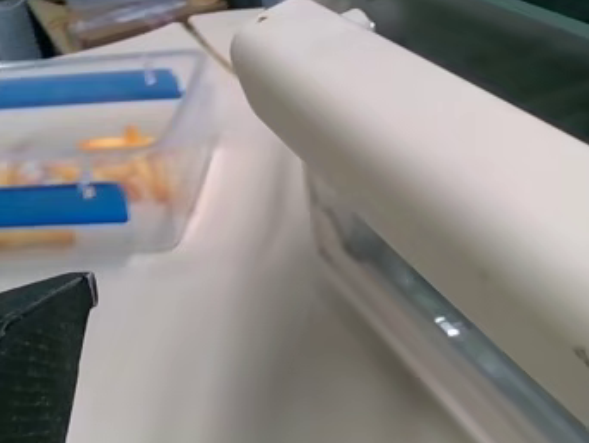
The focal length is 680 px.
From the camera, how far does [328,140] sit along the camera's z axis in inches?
5.48

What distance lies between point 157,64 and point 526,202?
0.378 m

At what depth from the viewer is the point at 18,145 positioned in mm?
470

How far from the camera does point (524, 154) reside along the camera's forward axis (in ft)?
0.323

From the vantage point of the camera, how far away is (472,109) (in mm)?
115

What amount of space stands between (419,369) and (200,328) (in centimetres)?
11.1

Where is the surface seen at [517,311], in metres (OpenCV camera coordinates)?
(0.028, 0.011, 0.086)

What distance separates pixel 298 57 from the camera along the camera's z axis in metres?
0.150

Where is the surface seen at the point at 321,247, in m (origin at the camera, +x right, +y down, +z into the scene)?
(0.011, 0.011, 0.293)

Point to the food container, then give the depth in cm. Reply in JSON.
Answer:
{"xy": [18, 164], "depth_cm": 33.8}

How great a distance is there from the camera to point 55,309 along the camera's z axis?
86 millimetres

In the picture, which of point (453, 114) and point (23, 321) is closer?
point (23, 321)

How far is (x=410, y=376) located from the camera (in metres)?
0.271

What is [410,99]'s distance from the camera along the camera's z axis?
12.5cm

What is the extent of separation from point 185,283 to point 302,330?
2.78 inches

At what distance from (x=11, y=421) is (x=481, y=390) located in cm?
17.4

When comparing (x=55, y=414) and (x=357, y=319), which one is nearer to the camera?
(x=55, y=414)
